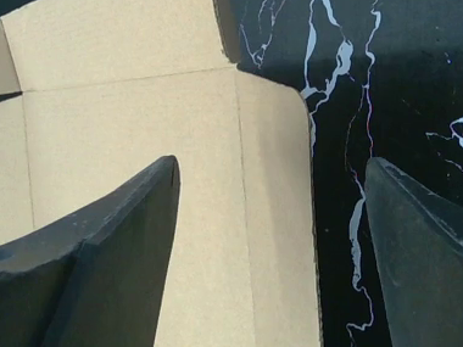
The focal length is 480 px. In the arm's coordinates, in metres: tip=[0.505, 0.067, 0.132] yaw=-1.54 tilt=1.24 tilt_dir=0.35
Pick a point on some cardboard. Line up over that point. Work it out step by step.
Cardboard: pixel (121, 59)
Where the gripper would land: (315, 171)
Gap right in the image ≈ -0.126 m
Gap up in the image ≈ 0.070 m
Image right, in the arm's axes = (cos(yaw), sin(yaw)) = (cos(-1.54), sin(-1.54)) = (0.031, -1.000)
Image up, in the arm's axes = (-sin(yaw), cos(yaw)) = (1.000, 0.031)
Move = gap right × image right + gap up × image up = -0.126 × (0.031, -1.000) + 0.070 × (1.000, 0.031) = (0.066, 0.128) m
Target = tip + move = (0.505, 0.067) + (0.066, 0.128) = (0.571, 0.195) m
Length of the move = √(0.066² + 0.128²) = 0.144 m
Lined up before moving (within 0.02 m)? 0.144 ≥ 0.02, so no
